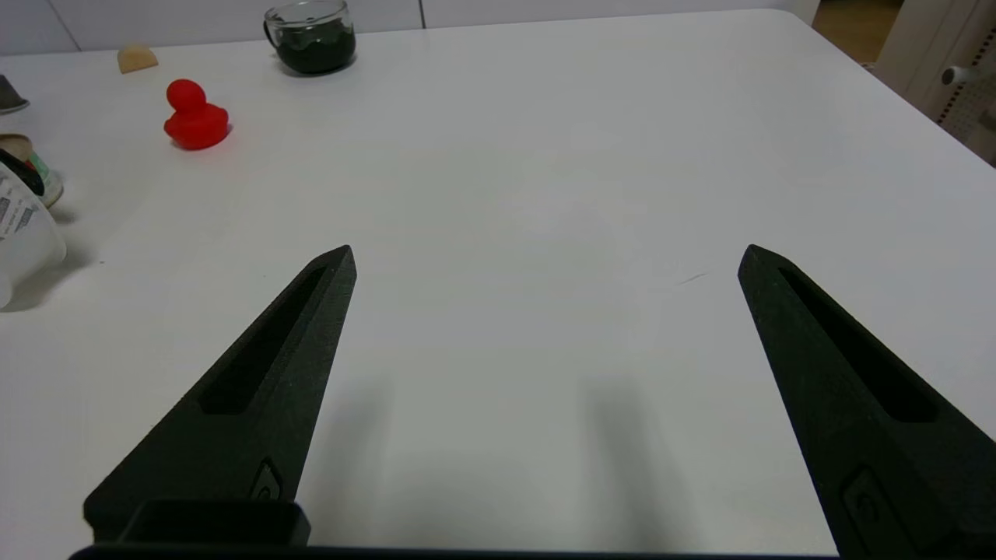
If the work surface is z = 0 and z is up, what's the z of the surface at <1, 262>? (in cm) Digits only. 3.5
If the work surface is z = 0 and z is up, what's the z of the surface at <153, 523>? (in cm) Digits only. 13.2
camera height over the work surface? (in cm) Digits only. 18.8
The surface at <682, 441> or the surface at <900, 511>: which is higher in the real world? surface at <900, 511>
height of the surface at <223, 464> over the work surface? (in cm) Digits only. 12.8
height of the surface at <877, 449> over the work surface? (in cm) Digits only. 11.9
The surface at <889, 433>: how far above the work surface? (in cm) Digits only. 12.2
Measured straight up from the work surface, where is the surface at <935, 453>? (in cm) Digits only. 12.3
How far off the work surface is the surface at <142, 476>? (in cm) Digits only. 12.9
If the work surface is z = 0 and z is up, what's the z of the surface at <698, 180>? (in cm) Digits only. 0.0
